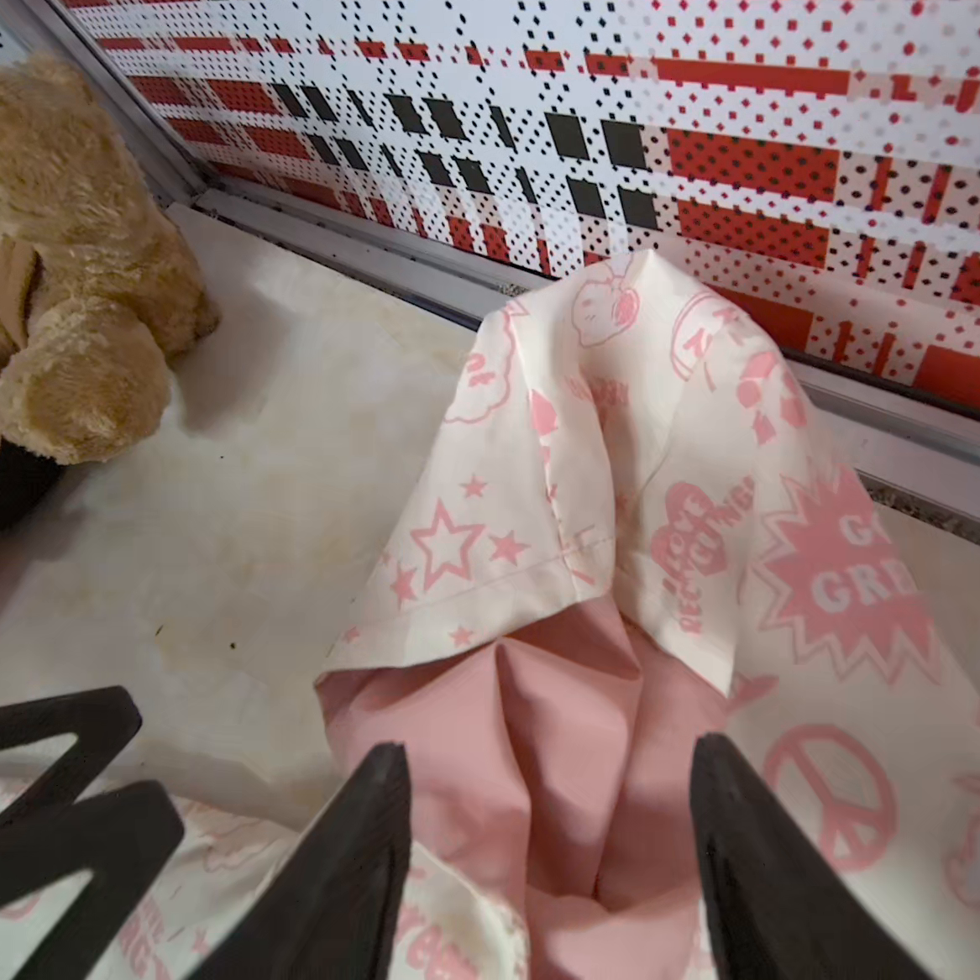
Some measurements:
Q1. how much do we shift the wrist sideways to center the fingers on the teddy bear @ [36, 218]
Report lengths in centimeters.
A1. left by 23.3 centimeters

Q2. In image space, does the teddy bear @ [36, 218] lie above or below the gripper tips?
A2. above

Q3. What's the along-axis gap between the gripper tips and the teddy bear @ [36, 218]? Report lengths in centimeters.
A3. 21.2 centimeters

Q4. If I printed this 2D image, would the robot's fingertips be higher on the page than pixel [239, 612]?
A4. no

